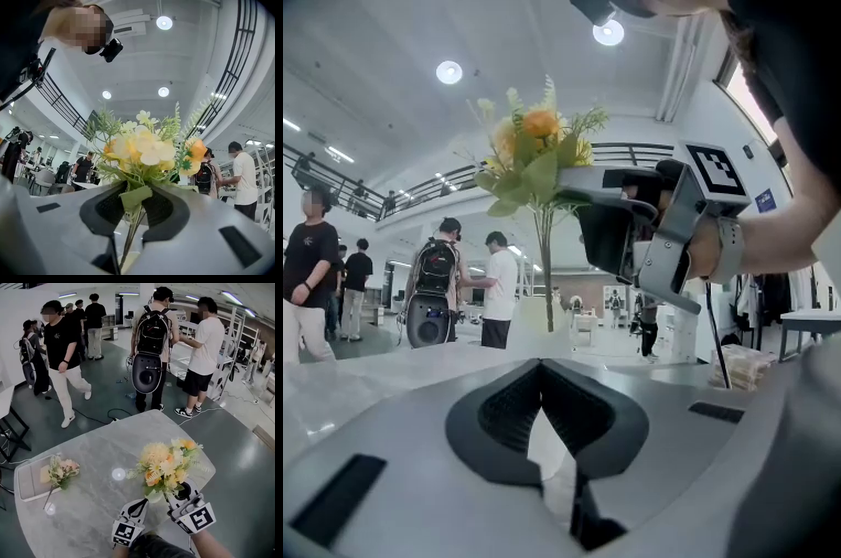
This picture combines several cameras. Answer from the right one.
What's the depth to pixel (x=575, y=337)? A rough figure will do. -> about 4.49 m
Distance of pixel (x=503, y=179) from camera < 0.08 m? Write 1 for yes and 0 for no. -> 0
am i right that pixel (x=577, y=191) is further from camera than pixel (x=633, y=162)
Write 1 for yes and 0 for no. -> 0
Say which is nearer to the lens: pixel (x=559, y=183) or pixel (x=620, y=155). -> pixel (x=559, y=183)
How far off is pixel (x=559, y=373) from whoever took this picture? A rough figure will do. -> about 0.08 m
